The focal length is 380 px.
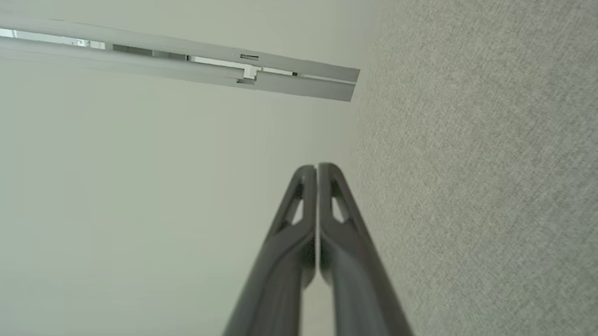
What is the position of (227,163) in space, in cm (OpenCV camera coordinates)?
(-16.4, -1.0, 87.4)

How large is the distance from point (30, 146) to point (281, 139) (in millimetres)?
543

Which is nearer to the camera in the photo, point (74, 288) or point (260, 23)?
point (260, 23)

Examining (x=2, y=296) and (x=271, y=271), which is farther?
(x=2, y=296)

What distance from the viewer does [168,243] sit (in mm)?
1007

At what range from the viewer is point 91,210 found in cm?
91.9

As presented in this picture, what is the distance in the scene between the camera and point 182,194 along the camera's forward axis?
3.006 feet

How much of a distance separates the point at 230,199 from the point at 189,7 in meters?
0.46

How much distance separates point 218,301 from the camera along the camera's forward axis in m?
1.16

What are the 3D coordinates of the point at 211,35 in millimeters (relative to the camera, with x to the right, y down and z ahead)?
(-166, -251, 698)

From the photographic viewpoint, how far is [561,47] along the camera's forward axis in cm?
15.7

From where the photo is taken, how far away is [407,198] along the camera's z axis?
27.2 centimetres

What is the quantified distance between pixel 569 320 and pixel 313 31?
2.137 ft

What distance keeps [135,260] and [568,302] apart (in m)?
1.05

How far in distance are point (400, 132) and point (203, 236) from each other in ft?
2.66

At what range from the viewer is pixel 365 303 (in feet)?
0.22

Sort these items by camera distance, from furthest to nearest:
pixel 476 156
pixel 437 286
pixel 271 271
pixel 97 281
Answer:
pixel 97 281 > pixel 437 286 > pixel 476 156 > pixel 271 271

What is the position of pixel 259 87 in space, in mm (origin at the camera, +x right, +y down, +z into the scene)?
(-83, -167, 772)

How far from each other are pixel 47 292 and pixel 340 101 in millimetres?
980

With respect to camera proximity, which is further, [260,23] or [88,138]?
[88,138]

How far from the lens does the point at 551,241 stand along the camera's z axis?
158mm

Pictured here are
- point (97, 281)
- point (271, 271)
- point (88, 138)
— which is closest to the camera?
point (271, 271)

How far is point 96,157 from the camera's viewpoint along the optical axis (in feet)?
2.74
